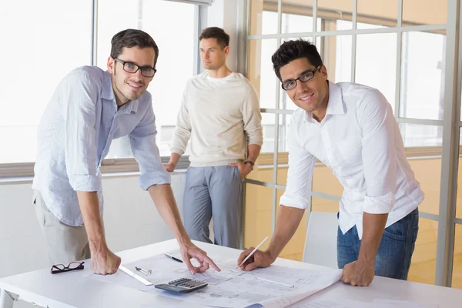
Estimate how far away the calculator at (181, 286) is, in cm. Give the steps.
Edges: (154, 285), (207, 285)
Actual span parallel to the image plane: about 16.9 cm
Span in the image = 207 - 154 = 53 px
Focal length: about 590 px
Depth = focal length * actual span / span in the image = 590 * 16.9 / 53 = 188.1 cm
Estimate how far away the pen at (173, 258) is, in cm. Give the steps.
Edges: (164, 254), (183, 261)
Actual span parallel to the image plane: about 7.6 cm
Span in the image = sqrt((183 - 164)^2 + (261 - 254)^2) = 20 px
Depth = focal length * actual span / span in the image = 590 * 7.6 / 20 = 224.2 cm
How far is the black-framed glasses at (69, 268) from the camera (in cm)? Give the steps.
Edges: (50, 269), (84, 264)
Actual span parallel to the image plane: about 11.9 cm
Span in the image = sqrt((84 - 50)^2 + (269 - 264)^2) = 34 px
Depth = focal length * actual span / span in the image = 590 * 11.9 / 34 = 206.5 cm
